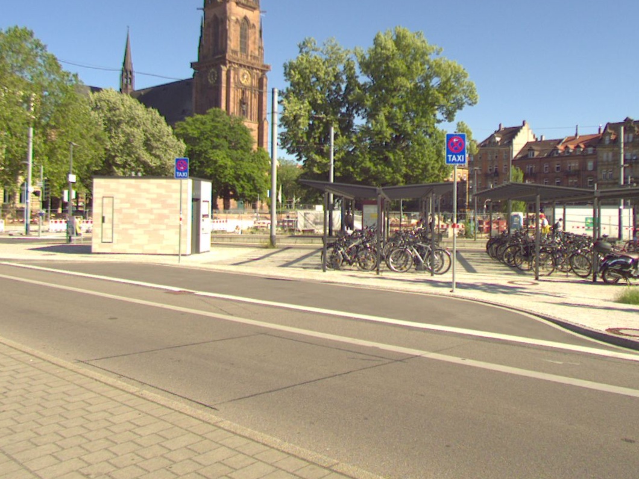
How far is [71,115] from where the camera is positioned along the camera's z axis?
64259 mm

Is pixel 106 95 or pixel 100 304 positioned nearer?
pixel 100 304

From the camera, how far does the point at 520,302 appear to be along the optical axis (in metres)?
11.1

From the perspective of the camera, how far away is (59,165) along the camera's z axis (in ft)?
207

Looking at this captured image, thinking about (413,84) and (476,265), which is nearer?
(476,265)

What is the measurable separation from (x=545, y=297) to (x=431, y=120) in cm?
4693

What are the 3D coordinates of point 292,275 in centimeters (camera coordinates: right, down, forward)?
(-69, 91, 1598)

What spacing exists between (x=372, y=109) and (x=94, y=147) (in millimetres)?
30870

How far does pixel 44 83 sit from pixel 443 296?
6348cm

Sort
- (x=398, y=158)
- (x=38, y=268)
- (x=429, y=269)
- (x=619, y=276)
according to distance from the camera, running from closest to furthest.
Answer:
(x=619, y=276) → (x=429, y=269) → (x=38, y=268) → (x=398, y=158)

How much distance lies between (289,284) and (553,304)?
581cm

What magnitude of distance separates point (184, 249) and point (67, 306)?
11998 mm

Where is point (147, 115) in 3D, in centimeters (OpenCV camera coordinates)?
(-2193, -1551, 7692)

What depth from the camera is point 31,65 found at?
67.0 m

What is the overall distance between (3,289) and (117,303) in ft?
11.4

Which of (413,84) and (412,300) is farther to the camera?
(413,84)

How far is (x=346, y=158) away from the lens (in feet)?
198

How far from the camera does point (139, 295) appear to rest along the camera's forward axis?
39.1 ft

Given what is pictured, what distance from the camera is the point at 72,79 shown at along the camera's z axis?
6627 cm

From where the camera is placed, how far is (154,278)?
50.0 feet

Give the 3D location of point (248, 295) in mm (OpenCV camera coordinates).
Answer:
(-1418, 1079, 12220)

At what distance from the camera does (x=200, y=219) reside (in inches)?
934

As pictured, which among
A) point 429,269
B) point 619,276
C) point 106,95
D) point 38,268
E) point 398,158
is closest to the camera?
point 619,276
